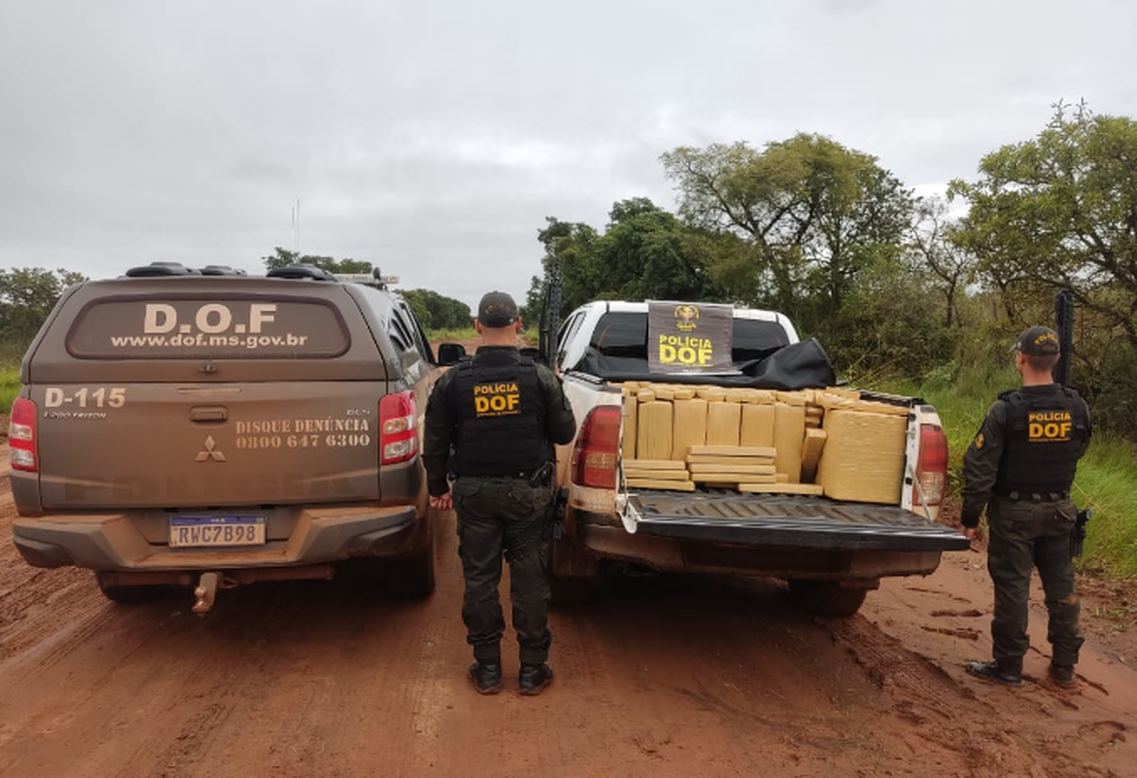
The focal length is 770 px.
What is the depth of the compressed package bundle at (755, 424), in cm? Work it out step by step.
Endpoints: (757, 403), (757, 446)
True size ≈ 23.2 cm
Size in pixels = 446 - 403 = 43 px
Distance = focal length · true size / size in pixels = 770 · 23.2 / 43 = 415.4 cm
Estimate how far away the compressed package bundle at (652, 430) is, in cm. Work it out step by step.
Endpoints: (655, 400), (654, 460)
True size ≈ 31.4 cm
Size in pixels = √((655 - 654)² + (460 - 400)²) = 60 px
Distance = focal length · true size / size in pixels = 770 · 31.4 / 60 = 403.0 cm
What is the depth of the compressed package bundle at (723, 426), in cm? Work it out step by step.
Endpoints: (723, 401), (723, 445)
True size ≈ 23.5 cm
Size in pixels = 445 - 401 = 44 px
Distance = focal length · true size / size in pixels = 770 · 23.5 / 44 = 411.2 cm
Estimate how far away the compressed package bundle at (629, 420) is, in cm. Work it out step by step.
Endpoints: (629, 390), (627, 459)
True size ≈ 36.1 cm
Size in pixels = √((629 - 627)² + (459 - 390)²) = 69 px
Distance = focal length · true size / size in pixels = 770 · 36.1 / 69 = 402.9 cm
